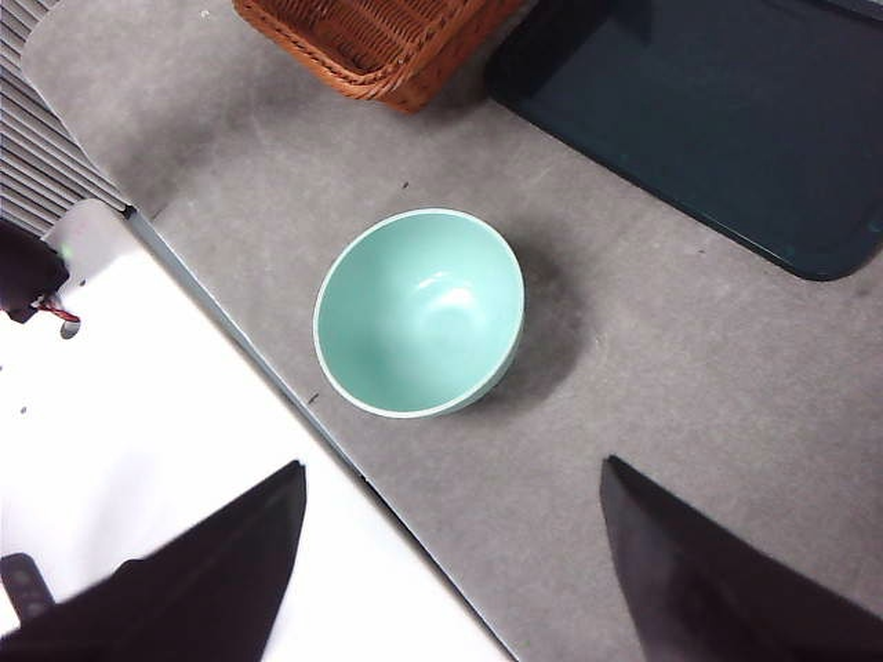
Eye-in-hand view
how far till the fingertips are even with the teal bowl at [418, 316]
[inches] About 10.1 inches.
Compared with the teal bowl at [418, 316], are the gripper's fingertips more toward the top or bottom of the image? Bottom.
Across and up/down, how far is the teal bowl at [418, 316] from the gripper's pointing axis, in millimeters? 21 millimeters to the left, then 60 millimeters down.
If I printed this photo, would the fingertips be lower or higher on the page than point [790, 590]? Higher.
